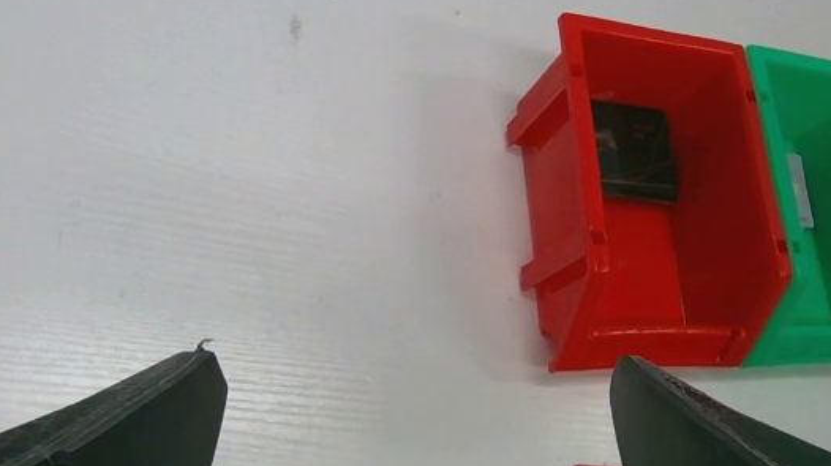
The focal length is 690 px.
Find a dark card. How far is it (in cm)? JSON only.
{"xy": [635, 152], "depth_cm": 41.6}
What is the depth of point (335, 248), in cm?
36.0
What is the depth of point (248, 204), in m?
0.351
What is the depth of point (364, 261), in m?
0.363
